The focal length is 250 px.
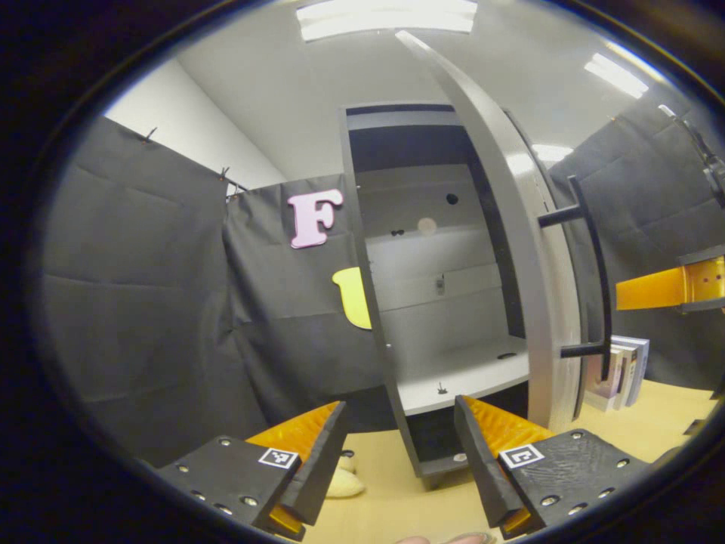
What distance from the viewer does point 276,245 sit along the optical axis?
106.0 cm

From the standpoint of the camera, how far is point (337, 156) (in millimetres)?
2504

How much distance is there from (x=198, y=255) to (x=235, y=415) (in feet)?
2.440

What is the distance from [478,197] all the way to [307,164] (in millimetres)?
2509

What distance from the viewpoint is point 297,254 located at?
105.4 cm

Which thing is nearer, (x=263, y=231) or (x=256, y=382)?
(x=256, y=382)

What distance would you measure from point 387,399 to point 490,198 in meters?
0.905

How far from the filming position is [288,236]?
1084mm

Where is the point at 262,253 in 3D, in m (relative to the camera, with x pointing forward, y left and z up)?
(1.037, 0.461, 0.096)

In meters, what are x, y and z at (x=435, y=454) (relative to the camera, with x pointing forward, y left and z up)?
(0.367, -0.141, -0.457)

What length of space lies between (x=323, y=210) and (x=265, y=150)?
1804 millimetres

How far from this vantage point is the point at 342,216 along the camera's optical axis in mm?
1124

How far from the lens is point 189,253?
80.4 cm

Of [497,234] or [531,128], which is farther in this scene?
[531,128]

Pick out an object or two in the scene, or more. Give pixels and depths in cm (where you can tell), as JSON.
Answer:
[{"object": "pale shelf", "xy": [470, 373], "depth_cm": 41.6}, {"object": "grey cabinet", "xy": [546, 302]}]

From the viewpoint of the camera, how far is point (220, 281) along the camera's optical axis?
93.2cm

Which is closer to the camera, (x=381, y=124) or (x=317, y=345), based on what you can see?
(x=381, y=124)

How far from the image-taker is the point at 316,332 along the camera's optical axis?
922mm
